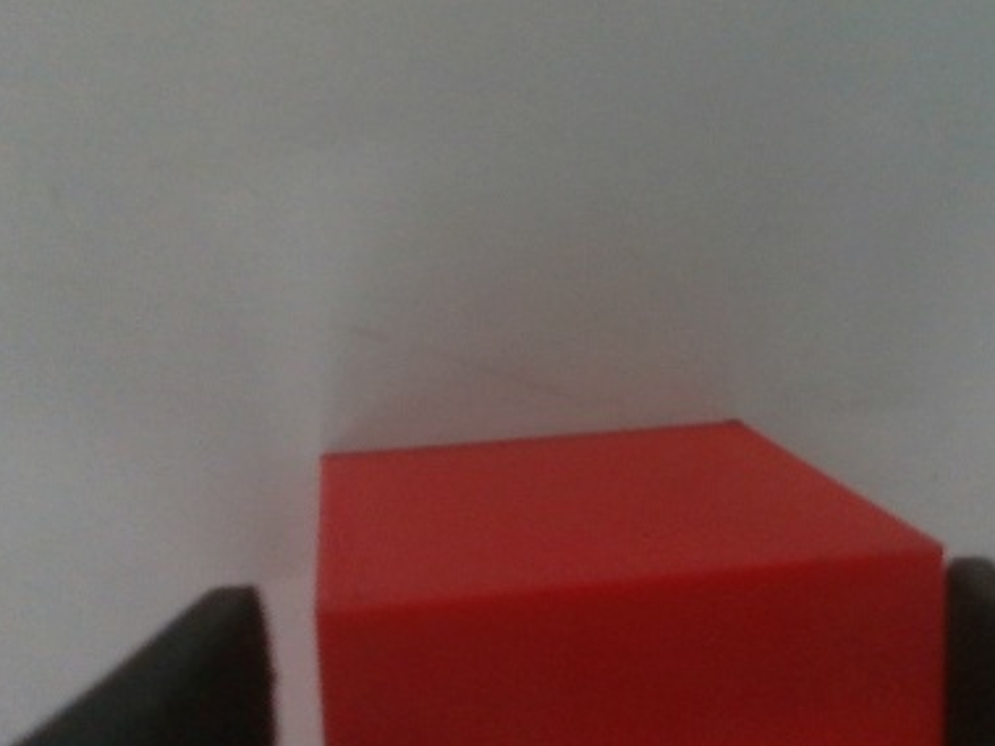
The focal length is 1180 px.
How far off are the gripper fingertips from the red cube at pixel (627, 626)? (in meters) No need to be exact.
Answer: 0.02
